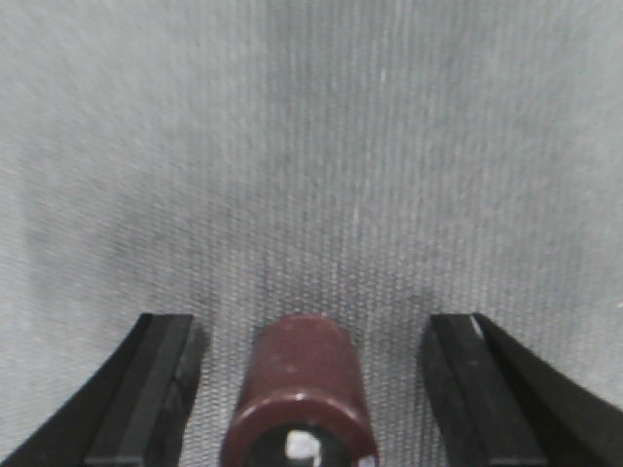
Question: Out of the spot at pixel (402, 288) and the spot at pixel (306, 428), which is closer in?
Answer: The spot at pixel (306, 428)

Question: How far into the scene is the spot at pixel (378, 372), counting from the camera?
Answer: Approx. 13.0 cm

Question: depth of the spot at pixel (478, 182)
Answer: Approx. 12.1 cm

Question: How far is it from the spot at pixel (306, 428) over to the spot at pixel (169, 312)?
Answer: Approx. 5.6 cm

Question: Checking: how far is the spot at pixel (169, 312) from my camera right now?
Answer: Approx. 12.6 cm

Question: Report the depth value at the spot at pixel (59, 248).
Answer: Approx. 12.3 cm

